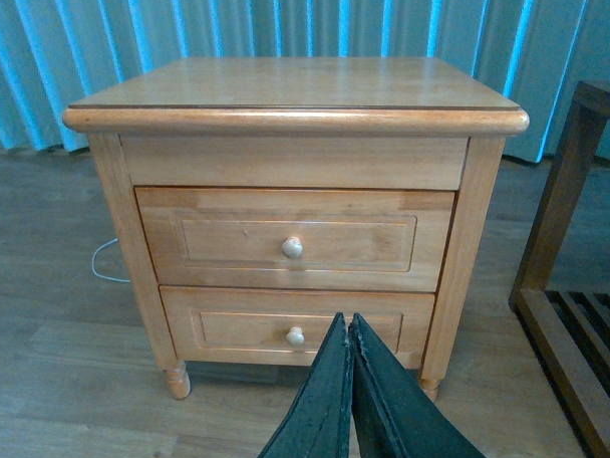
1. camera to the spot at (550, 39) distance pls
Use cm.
About 136.2 centimetres.
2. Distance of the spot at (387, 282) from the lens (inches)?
It's 20.2 inches away.
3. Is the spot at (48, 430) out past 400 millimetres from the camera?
yes
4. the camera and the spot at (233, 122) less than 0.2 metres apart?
no
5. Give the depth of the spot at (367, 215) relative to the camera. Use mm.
Estimated at 465 millimetres.
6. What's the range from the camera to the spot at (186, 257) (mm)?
That's 511 millimetres.
